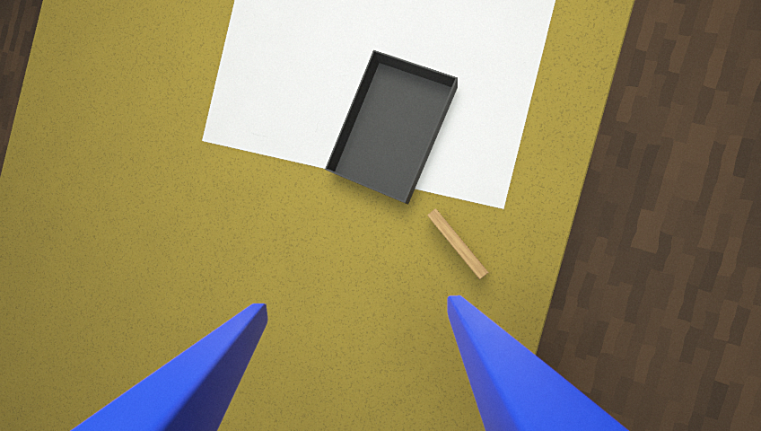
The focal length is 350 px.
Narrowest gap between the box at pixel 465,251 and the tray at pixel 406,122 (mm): 31
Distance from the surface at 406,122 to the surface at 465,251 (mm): 181
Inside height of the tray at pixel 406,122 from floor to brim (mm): 31
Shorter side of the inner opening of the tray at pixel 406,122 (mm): 105
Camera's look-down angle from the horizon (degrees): 78
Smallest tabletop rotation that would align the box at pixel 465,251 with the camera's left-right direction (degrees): 51
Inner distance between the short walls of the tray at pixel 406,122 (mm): 154
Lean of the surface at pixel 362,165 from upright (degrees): 90
